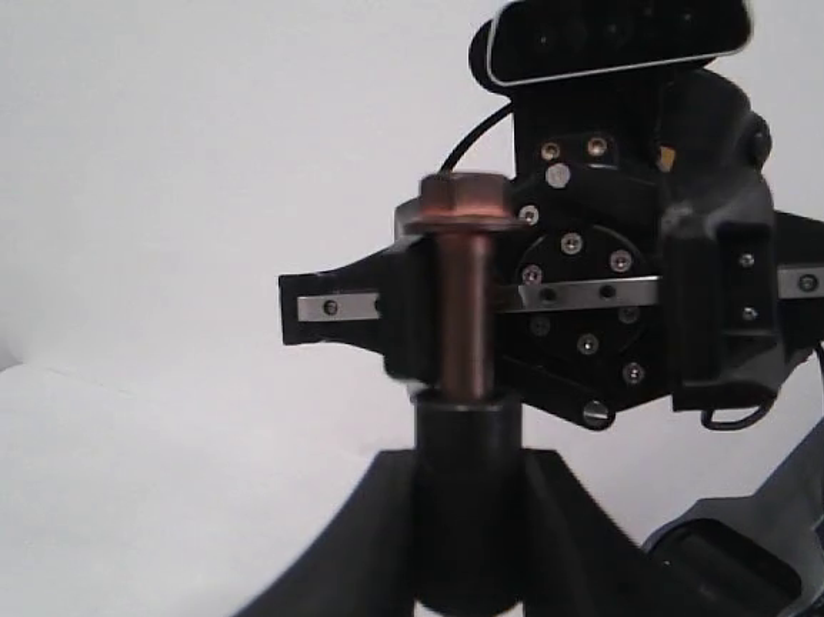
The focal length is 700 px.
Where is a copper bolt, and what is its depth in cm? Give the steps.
Location: (464, 207)
Endpoints: (439, 360), (477, 173)
Apparent span = √((477 - 439)² + (360 - 173)²) = 191 px
Real span ≈ 3.0 cm
Distance from the camera = focal length · real span / apparent span = 700 · 3.0 / 191 = 11.0 cm
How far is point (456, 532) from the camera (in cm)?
10.6
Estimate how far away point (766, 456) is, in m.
0.716
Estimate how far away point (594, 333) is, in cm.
16.4
